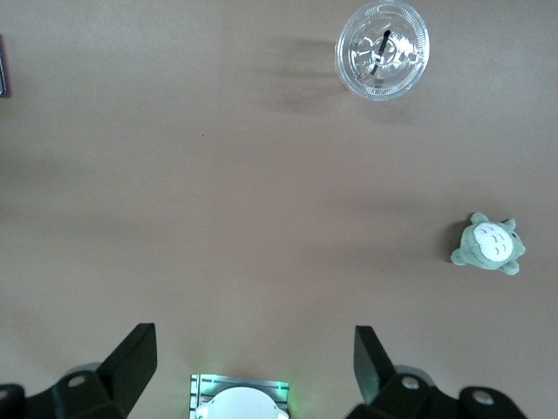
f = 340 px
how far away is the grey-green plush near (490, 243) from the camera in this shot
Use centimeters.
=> 50.7 cm
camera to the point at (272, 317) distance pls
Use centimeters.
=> 62.7 cm
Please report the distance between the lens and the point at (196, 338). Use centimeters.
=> 64.2 cm
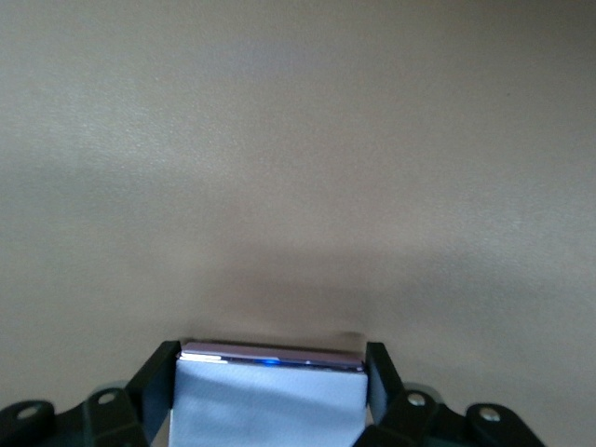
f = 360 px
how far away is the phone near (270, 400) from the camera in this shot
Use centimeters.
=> 13.7 cm
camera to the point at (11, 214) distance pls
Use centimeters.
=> 15.2 cm
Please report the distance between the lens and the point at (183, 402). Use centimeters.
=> 13.7 cm
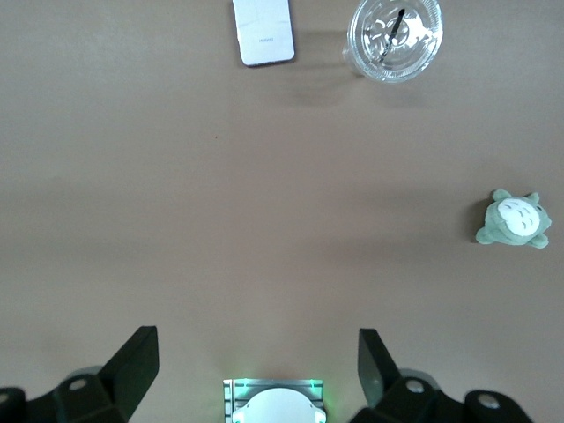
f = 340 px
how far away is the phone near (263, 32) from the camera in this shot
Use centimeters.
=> 47.2 cm
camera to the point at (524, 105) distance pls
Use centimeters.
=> 51.8 cm
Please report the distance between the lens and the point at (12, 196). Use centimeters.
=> 54.5 cm
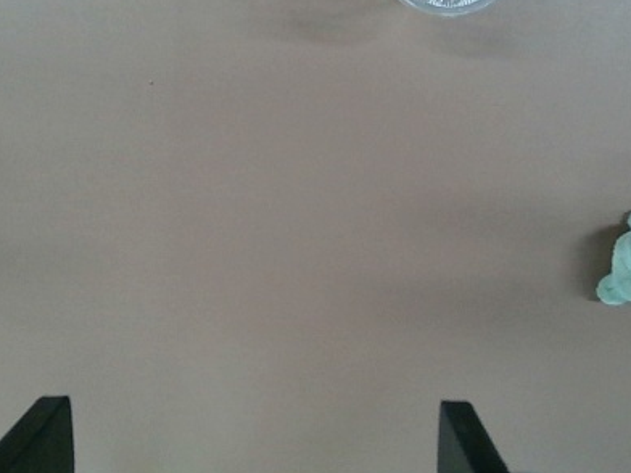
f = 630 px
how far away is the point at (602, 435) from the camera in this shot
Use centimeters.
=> 67.1 cm
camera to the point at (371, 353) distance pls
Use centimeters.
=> 63.4 cm
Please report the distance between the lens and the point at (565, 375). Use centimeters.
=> 64.7 cm
